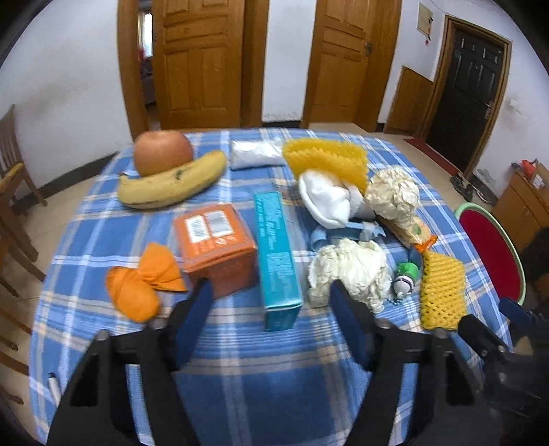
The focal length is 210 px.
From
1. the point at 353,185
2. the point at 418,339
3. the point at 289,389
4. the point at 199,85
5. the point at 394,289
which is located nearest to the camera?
the point at 418,339

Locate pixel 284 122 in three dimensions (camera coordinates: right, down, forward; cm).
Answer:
(10.3, -84.4, 156.8)

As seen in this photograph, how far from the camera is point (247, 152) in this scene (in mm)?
242

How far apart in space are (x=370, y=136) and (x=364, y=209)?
2152mm

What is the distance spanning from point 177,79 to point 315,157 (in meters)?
1.82

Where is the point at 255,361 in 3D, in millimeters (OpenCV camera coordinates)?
(-11, 88, 117)

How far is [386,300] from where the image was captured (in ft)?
0.50

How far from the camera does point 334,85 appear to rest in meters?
1.66

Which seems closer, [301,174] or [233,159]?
[301,174]

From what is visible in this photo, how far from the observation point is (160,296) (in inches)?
5.53

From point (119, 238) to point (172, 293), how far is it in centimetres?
9.1

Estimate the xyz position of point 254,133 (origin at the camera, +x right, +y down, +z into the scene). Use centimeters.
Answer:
(-2.9, -16.0, 33.6)

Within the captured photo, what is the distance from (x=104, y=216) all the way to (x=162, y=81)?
179.6 centimetres

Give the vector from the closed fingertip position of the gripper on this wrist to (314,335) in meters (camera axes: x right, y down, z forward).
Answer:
(0.030, 0.041, 0.001)

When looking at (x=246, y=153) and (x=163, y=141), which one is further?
(x=246, y=153)

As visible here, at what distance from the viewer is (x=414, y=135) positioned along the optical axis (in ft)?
7.17

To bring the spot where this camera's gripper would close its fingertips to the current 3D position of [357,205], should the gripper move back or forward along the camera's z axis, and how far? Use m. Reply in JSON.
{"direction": "forward", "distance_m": 0.050}

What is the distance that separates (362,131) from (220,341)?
234.9 centimetres

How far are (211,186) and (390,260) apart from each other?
0.20 meters

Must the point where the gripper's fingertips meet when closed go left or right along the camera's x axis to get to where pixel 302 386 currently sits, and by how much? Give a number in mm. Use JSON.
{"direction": "right", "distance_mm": 20}

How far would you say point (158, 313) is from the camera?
13.1cm

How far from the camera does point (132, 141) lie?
116.6cm

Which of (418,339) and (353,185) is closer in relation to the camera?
(418,339)

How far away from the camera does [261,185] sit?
0.24 metres

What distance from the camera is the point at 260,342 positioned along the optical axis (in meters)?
0.13

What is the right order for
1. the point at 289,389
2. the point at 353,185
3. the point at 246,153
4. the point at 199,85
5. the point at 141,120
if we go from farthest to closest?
the point at 199,85
the point at 141,120
the point at 246,153
the point at 353,185
the point at 289,389

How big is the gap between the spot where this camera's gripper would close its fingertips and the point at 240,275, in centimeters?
2.1
